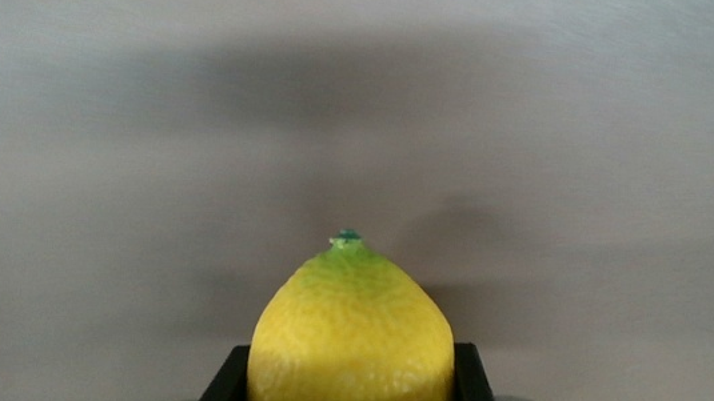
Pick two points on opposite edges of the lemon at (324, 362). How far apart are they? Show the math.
Physical size ≈ 5.3 cm
Endpoints: (248, 362), (453, 362)
Size in the image = 453 - 248 = 205 px
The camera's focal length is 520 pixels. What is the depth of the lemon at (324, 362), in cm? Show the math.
Depth = focal length · physical size / size in the image = 520 · 5.3 / 205 = 13.4 cm
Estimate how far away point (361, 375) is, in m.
0.123
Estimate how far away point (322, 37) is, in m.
0.175
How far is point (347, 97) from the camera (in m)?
0.180
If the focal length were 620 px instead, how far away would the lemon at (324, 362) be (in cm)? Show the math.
Depth = focal length · physical size / size in the image = 620 · 5.3 / 205 = 16.0 cm
